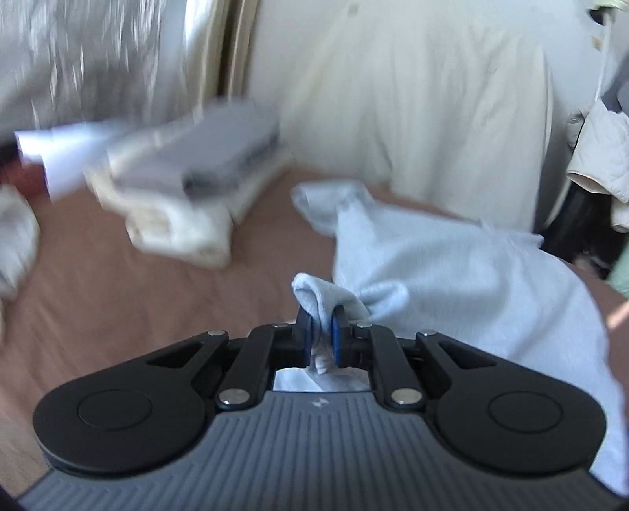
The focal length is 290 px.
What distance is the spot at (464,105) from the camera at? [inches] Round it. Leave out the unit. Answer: 26
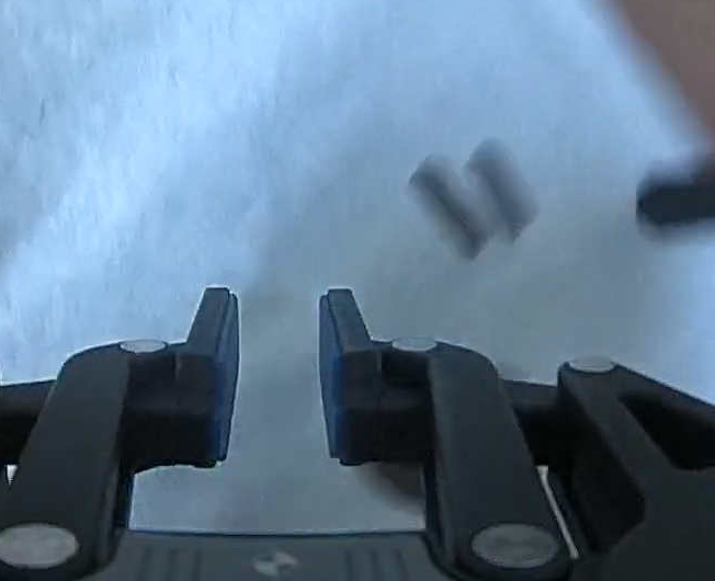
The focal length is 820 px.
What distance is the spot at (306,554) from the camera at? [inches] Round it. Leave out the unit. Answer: 3
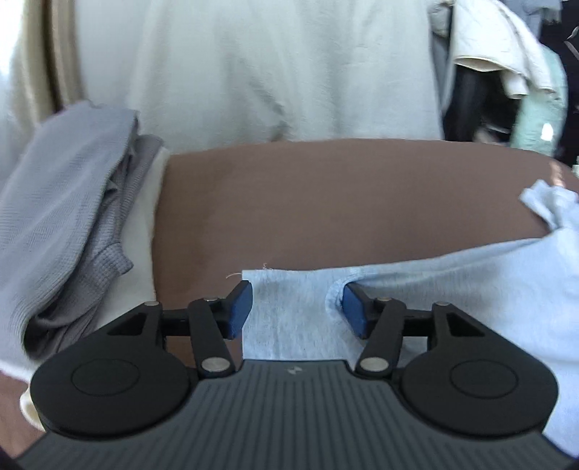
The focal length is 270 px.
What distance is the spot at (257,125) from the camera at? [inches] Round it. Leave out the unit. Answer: 21
